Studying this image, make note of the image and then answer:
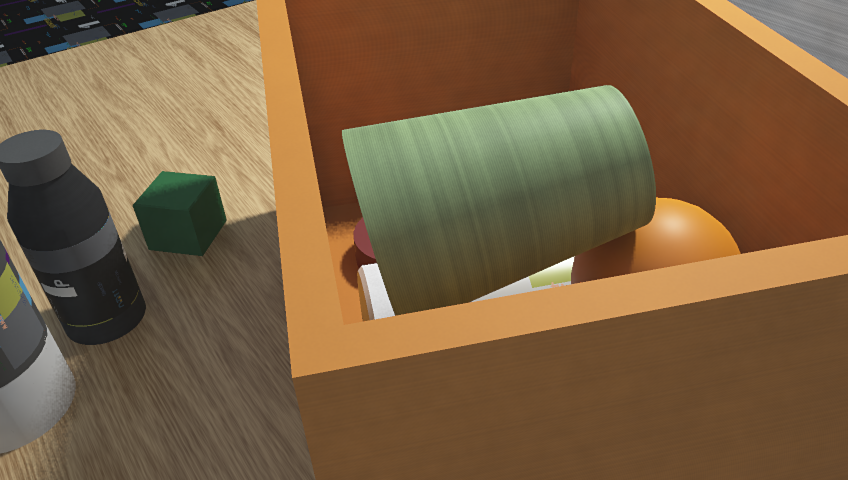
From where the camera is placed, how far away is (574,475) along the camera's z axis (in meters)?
0.198

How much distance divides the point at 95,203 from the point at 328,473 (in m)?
0.240

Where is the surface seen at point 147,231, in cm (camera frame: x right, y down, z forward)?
(-17.4, -0.5, 43.7)

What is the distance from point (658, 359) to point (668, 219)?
0.083 meters

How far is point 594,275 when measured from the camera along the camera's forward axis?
0.247 metres

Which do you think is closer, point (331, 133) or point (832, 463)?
point (832, 463)

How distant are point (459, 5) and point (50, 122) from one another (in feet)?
1.245

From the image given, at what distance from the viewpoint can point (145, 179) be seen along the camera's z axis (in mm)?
512

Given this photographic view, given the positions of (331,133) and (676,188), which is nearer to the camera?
(676,188)

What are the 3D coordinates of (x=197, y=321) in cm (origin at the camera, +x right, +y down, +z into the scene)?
(-13.0, 4.7, 39.8)

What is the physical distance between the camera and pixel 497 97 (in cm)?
44.9

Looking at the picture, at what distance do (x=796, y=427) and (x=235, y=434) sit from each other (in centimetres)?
24.4

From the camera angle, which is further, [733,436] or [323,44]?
[323,44]

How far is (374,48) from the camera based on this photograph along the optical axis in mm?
410

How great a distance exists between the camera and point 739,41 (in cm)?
27.8

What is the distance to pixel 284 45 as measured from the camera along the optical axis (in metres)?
0.278

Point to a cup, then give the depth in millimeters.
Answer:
(498, 191), 204 millimeters

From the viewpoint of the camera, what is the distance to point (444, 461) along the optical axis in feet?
0.589
